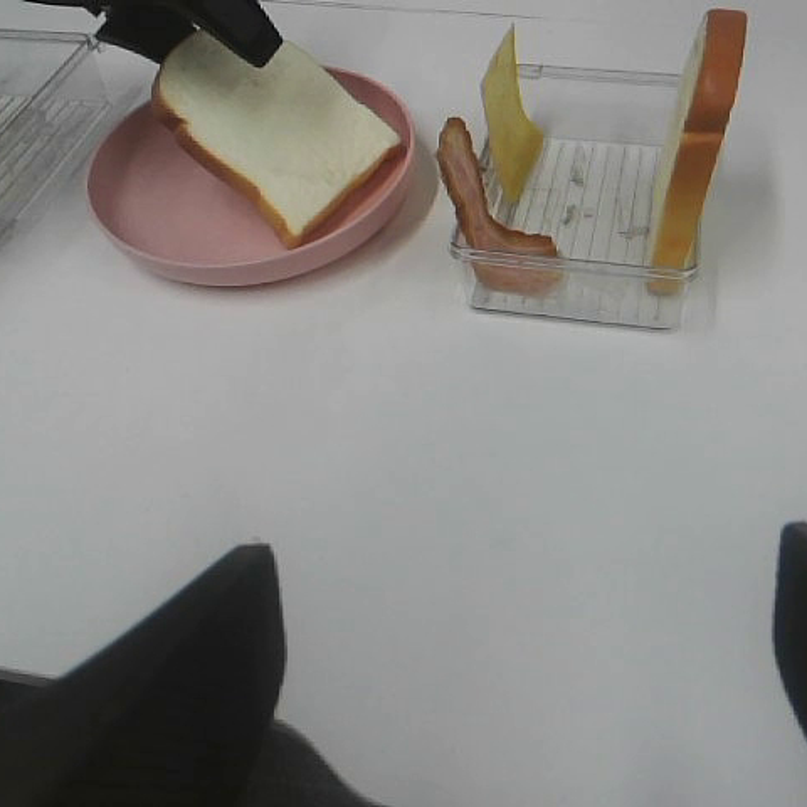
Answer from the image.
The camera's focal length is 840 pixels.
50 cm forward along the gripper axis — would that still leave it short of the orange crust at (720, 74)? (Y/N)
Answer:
N.
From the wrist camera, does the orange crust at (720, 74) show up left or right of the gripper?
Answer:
Right.
